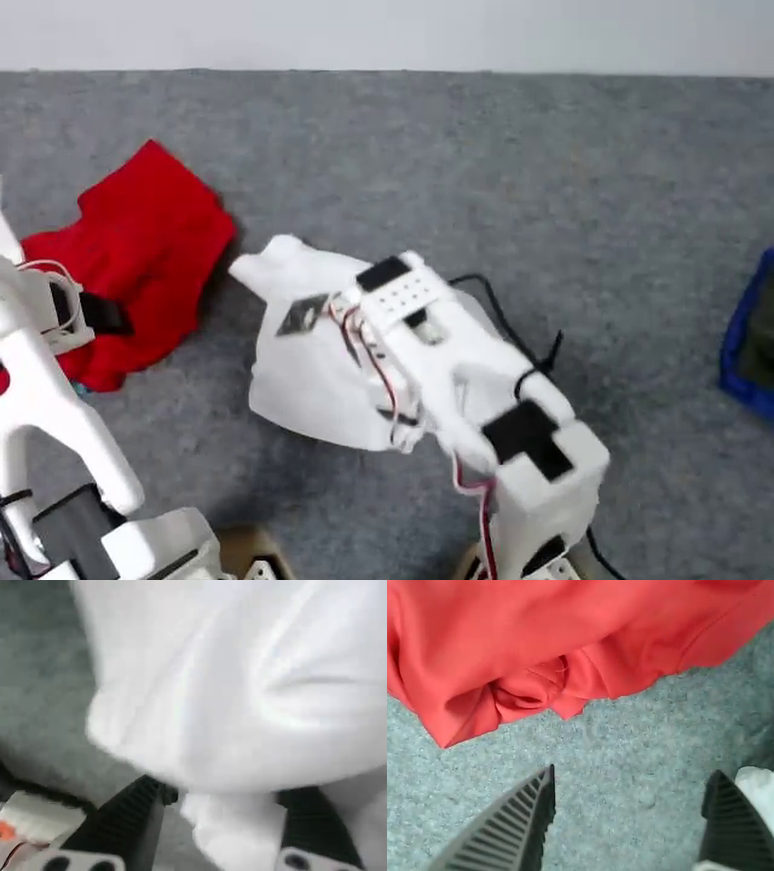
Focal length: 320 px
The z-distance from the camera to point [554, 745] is 22 centimeters.
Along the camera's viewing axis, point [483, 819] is 10 centimeters out.
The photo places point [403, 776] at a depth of 23 centimeters.
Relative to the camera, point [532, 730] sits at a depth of 22 centimeters.
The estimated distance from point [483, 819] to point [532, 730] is 12 centimeters.
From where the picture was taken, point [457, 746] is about 22 centimeters away.
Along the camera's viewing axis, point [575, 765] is 23 centimeters out.
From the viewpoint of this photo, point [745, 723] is 22 centimeters away.
